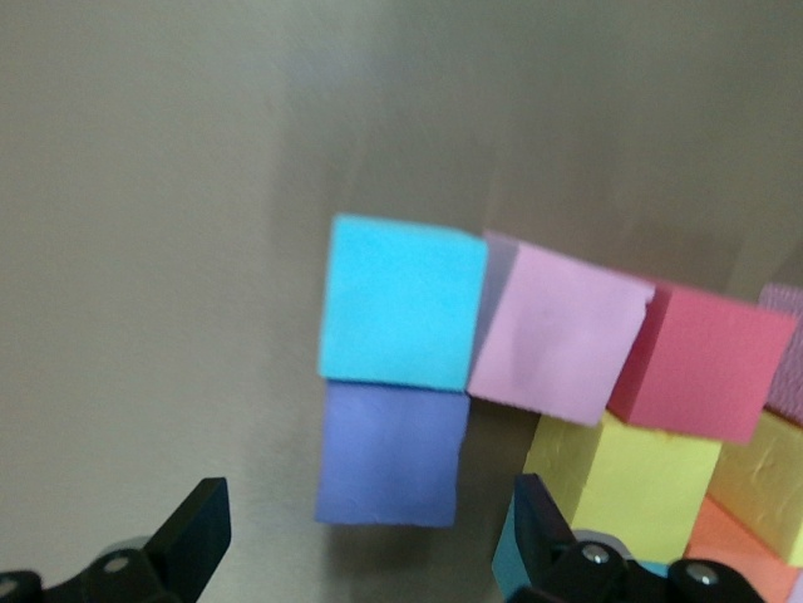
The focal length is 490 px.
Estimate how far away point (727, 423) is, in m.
0.206
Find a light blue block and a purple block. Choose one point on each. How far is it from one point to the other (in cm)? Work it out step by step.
Light blue block: pixel (405, 282), depth ≈ 18.0 cm
Purple block: pixel (392, 439), depth ≈ 18.9 cm
Gap in the image plane ≈ 6.1 cm
Depth gap = 18.9 − 18.0 = 0.9 cm
Total distance = √(gap in the image plane² + depth gap²) = √(6.1² + 0.9²) = 6.2 cm
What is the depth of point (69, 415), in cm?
24.3
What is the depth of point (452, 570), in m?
0.285
